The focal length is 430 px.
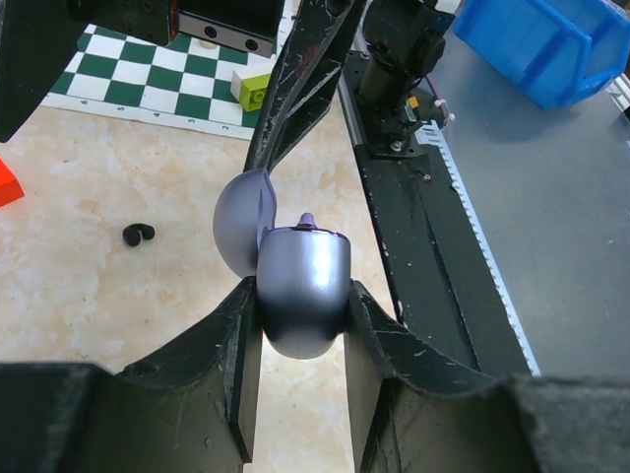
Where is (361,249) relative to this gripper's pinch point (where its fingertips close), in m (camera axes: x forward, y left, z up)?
(0.284, -0.052, 0.006)

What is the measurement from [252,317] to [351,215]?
0.36m

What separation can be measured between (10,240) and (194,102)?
23.8 centimetres

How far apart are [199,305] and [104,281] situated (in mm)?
80

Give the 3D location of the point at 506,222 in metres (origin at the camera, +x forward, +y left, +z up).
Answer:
(0.506, -0.224, 0.017)

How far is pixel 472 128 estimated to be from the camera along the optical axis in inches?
23.20

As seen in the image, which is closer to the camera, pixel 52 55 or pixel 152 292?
pixel 52 55

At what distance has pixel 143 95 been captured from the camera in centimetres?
46.4

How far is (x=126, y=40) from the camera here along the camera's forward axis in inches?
19.88

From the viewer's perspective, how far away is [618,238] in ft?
1.78

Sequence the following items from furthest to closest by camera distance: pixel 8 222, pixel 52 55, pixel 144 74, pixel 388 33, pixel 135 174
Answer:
1. pixel 144 74
2. pixel 388 33
3. pixel 135 174
4. pixel 8 222
5. pixel 52 55

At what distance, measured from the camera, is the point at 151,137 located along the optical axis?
17.20 inches

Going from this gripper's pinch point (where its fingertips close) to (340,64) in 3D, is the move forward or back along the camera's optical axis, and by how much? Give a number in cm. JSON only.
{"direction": "forward", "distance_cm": 3.5}

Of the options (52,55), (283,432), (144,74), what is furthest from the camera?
(144,74)

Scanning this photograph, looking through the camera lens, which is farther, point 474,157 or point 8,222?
point 474,157

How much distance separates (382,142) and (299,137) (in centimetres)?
34.3

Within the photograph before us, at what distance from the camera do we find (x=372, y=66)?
51.0 centimetres

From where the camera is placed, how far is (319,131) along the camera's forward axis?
0.51 meters

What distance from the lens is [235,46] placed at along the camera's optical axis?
7.85 inches

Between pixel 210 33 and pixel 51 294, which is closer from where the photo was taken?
pixel 210 33

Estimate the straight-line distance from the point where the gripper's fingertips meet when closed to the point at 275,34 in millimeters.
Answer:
124

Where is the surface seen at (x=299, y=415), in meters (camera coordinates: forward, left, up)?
(0.331, 0.012, -0.139)

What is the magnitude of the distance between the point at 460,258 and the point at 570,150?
0.31 m

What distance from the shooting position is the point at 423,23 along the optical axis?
16.77 inches

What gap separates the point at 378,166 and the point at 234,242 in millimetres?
399

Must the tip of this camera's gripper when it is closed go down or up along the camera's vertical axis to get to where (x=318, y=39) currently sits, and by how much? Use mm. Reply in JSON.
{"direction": "up", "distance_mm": 87}

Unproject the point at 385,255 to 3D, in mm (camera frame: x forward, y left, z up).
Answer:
(438, -71, -20)
